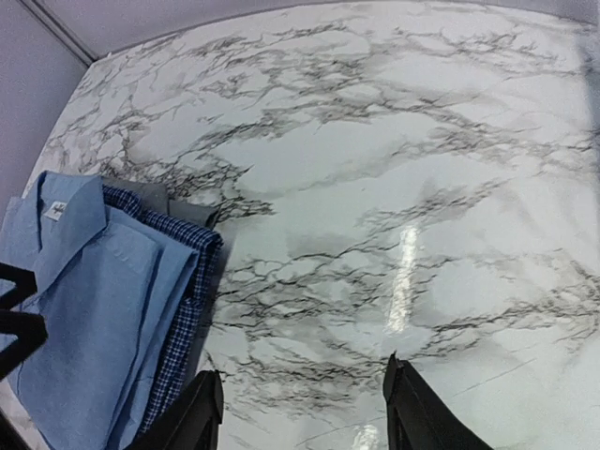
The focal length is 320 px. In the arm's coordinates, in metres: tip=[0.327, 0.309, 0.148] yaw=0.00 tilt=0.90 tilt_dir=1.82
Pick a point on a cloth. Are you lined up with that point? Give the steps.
Cloth: at (111, 274)
Going straight down, the gripper lands at: (351, 367)
Error right in the picture ≈ -0.161 m
Error up in the picture ≈ 0.062 m
Picture right, in the arm's axes = (cos(yaw), sin(yaw)) = (cos(0.00), sin(0.00)) = (1.000, 0.000)
Picture up, in the arm's axes = (-sin(yaw), cos(yaw)) = (0.000, 1.000)
Move = error right × picture right + error up × picture up = -0.161 × (1.000, 0.000) + 0.062 × (0.000, 1.000) = (-0.161, 0.062) m
Goal = tip + move = (0.327, 0.309) + (-0.161, 0.062) = (0.166, 0.371) m
Length of the move = √((-0.161)² + 0.062²) = 0.173 m
Lined up (within 0.02 m)? 0.173 ≥ 0.02, so no
